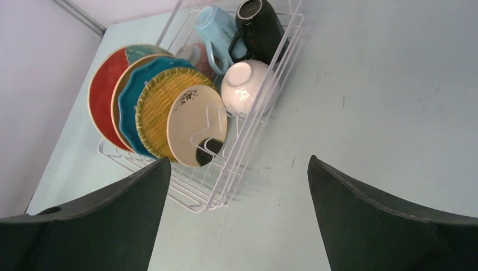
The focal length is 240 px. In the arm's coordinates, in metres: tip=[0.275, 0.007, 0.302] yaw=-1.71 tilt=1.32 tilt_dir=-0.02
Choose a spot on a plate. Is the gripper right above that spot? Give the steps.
Plate: pixel (193, 131)
Spot straight below the gripper: (313, 209)
Error right in the picture ≈ -0.187 m
Error up in the picture ≈ 0.140 m
Picture right, in the arm's axes = (cos(yaw), sin(yaw)) = (cos(-1.71), sin(-1.71)) = (-0.139, -0.990)
Picture up, in the arm's axes = (-sin(yaw), cos(yaw)) = (0.990, -0.139)
Move = error right * picture right + error up * picture up = -0.187 * (-0.139, -0.990) + 0.140 * (0.990, -0.139) = (0.165, 0.166) m
New position = tip + move = (0.275, 0.007) + (0.165, 0.166) = (0.440, 0.173) m
Distance to move = sqrt(0.165^2 + 0.166^2) = 0.234 m
Lined up (within 0.02 m)? 0.234 >= 0.02, so no
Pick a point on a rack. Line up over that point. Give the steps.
Rack: pixel (203, 186)
Spot straight below the gripper: (313, 209)
Error right in the picture ≈ -0.214 m
Error up in the picture ≈ 0.056 m
Picture right, in the arm's axes = (cos(yaw), sin(yaw)) = (cos(-1.71), sin(-1.71)) = (-0.139, -0.990)
Picture up, in the arm's axes = (-sin(yaw), cos(yaw)) = (0.990, -0.139)
Move = error right * picture right + error up * picture up = -0.214 * (-0.139, -0.990) + 0.056 * (0.990, -0.139) = (0.085, 0.204) m
New position = tip + move = (0.275, 0.007) + (0.085, 0.204) = (0.360, 0.211) m
Distance to move = sqrt(0.085^2 + 0.204^2) = 0.221 m
Lined up already (within 0.02 m)? 0.221 >= 0.02, so no
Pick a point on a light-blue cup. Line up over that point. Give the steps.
Light-blue cup: pixel (215, 26)
Spot straight below the gripper: (313, 209)
Error right in the picture ≈ -0.128 m
Error up in the picture ≈ 0.334 m
Picture right, in the arm's axes = (cos(yaw), sin(yaw)) = (cos(-1.71), sin(-1.71)) = (-0.139, -0.990)
Picture up, in the arm's axes = (-sin(yaw), cos(yaw)) = (0.990, -0.139)
Move = error right * picture right + error up * picture up = -0.128 * (-0.139, -0.990) + 0.334 * (0.990, -0.139) = (0.348, 0.080) m
New position = tip + move = (0.275, 0.007) + (0.348, 0.080) = (0.623, 0.087) m
Distance to move = sqrt(0.348^2 + 0.080^2) = 0.357 m
Lined up already (within 0.02 m)? 0.357 >= 0.02, so no
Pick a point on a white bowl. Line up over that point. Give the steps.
White bowl: pixel (244, 76)
Spot straight below the gripper: (313, 209)
Error right in the picture ≈ -0.080 m
Error up in the picture ≈ 0.223 m
Picture right, in the arm's axes = (cos(yaw), sin(yaw)) = (cos(-1.71), sin(-1.71)) = (-0.139, -0.990)
Picture up, in the arm's axes = (-sin(yaw), cos(yaw)) = (0.990, -0.139)
Move = error right * picture right + error up * picture up = -0.080 * (-0.139, -0.990) + 0.223 * (0.990, -0.139) = (0.232, 0.048) m
New position = tip + move = (0.275, 0.007) + (0.232, 0.048) = (0.507, 0.055) m
Distance to move = sqrt(0.232^2 + 0.048^2) = 0.237 m
Lined up already (within 0.02 m)? 0.237 >= 0.02, so no
